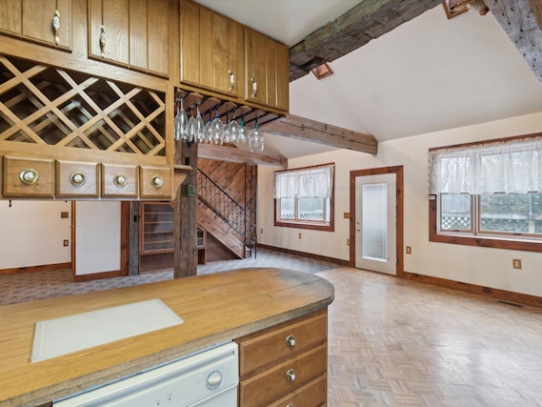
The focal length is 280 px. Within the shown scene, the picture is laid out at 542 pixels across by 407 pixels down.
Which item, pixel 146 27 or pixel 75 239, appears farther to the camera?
pixel 75 239

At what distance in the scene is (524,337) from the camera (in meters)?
2.87

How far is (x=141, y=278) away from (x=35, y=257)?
221 centimetres

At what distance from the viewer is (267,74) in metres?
1.71

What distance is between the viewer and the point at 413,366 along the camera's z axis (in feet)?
7.78

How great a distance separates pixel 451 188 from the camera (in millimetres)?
4364

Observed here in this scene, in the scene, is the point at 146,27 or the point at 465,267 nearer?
the point at 146,27

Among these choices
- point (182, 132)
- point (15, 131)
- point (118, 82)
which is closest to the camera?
point (15, 131)

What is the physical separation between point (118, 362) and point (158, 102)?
1100mm

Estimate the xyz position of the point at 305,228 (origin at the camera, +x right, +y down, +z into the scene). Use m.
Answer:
(0.80, 0.59, 6.71)

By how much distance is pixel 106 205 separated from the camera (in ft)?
15.4

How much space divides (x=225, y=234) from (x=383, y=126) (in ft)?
12.6

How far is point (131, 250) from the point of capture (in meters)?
5.00

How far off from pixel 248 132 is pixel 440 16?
9.38 ft

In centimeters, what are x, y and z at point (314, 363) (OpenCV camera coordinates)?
(21, 79, 140)

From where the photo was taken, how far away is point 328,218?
6369mm

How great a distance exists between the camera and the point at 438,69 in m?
3.64

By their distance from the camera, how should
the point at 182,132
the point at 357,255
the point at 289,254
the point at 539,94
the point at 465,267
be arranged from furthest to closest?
the point at 289,254
the point at 357,255
the point at 465,267
the point at 539,94
the point at 182,132

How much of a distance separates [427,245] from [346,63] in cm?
313

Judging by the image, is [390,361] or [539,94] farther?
[539,94]

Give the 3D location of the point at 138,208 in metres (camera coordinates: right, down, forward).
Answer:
(-2.42, 0.09, 5.02)

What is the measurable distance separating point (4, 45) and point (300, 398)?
1901 millimetres

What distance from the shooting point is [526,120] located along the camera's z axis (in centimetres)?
381
